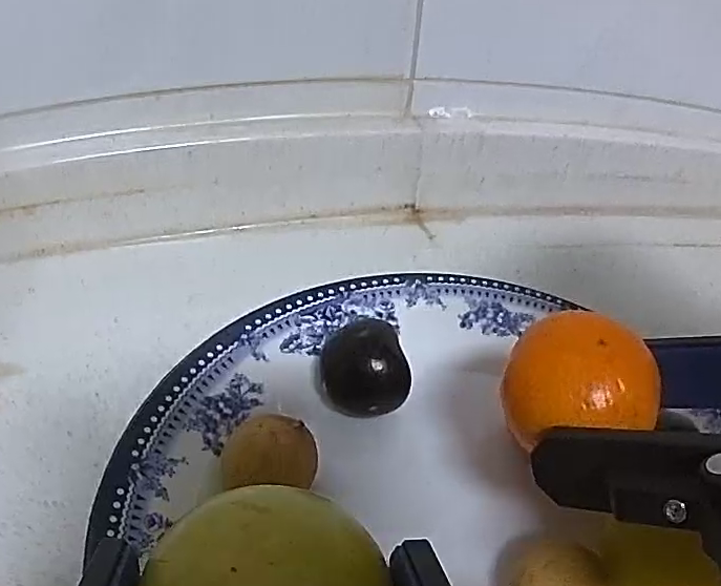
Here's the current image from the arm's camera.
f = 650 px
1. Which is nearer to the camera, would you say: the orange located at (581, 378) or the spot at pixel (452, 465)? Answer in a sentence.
Checking the orange located at (581, 378) against the spot at pixel (452, 465), the one with less depth is the orange located at (581, 378).
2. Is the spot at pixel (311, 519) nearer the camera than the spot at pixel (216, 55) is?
Yes.
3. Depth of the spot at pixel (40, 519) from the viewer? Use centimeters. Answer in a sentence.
The spot at pixel (40, 519) is at a depth of 16.1 centimeters.
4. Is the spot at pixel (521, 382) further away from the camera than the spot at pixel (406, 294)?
No.
